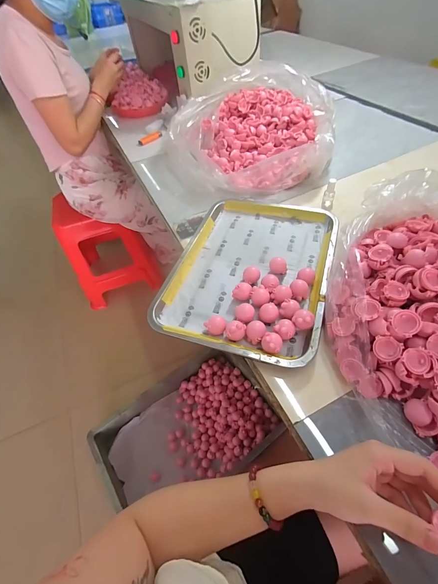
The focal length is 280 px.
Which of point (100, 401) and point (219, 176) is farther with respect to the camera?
point (100, 401)

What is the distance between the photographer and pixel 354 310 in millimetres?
362

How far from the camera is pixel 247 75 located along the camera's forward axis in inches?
31.97

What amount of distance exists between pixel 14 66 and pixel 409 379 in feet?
3.649

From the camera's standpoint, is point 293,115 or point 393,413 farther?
point 293,115

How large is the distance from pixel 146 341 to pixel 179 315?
1.028 m

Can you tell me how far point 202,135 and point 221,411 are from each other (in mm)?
895

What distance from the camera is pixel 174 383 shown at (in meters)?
1.120

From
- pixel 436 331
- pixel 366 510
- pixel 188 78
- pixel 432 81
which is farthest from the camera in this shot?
pixel 432 81

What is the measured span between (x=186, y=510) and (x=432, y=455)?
0.911 ft

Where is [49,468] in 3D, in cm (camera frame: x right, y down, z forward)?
(-61.8, 64.2, 101.4)

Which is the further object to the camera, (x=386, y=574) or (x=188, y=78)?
(x=188, y=78)

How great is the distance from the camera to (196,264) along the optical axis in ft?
1.691

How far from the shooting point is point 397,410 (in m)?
0.334

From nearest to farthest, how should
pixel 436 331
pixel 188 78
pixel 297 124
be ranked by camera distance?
1. pixel 436 331
2. pixel 297 124
3. pixel 188 78

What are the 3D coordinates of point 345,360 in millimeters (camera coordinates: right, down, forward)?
(164, 89, 356)

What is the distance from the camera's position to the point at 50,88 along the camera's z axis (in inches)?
32.02

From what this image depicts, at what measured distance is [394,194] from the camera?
1.461ft

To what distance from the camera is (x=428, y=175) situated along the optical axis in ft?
1.571

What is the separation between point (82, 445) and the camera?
3.392 feet

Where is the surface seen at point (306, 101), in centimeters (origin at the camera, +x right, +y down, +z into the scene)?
(24.9, -54.1, 79.2)

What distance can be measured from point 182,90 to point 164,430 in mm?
1170

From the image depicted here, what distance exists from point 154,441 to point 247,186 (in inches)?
36.53
